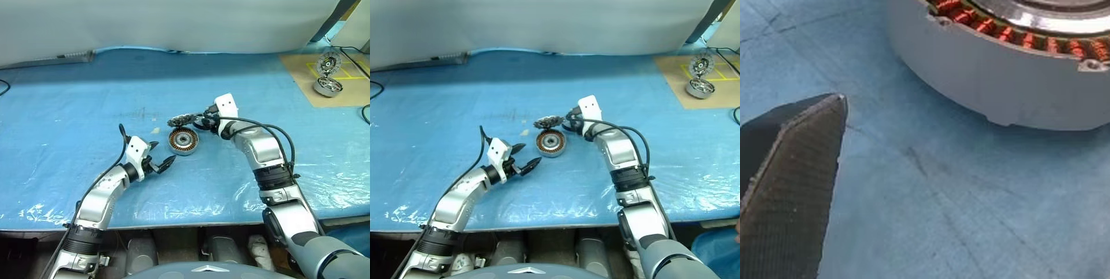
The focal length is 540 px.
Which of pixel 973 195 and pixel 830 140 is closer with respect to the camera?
pixel 830 140

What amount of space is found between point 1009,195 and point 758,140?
6.8cm

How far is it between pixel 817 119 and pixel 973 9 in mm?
57

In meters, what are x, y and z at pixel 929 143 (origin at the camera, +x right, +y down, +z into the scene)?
(0.001, 0.001, 0.138)

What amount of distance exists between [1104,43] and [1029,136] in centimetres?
3.1

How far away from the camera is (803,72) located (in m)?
0.151

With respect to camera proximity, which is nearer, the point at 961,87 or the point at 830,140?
the point at 830,140

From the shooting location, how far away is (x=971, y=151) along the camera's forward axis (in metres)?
0.137

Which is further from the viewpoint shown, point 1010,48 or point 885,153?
point 885,153

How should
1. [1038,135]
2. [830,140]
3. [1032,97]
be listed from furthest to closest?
[1038,135] → [1032,97] → [830,140]

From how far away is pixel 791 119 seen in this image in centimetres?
8.5

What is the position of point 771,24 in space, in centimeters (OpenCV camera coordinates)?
(-4.5, -3.4, 16.2)

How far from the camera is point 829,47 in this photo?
0.516 feet

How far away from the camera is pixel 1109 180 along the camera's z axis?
134 mm

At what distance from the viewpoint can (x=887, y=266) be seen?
118mm

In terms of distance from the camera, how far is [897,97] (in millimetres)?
147

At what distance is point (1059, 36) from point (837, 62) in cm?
6.3

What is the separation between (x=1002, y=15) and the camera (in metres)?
0.128

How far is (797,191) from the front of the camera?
0.083 metres

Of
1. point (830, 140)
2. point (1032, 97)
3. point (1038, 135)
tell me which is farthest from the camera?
point (1038, 135)

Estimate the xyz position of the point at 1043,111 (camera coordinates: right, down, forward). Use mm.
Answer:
(27, -6, 123)
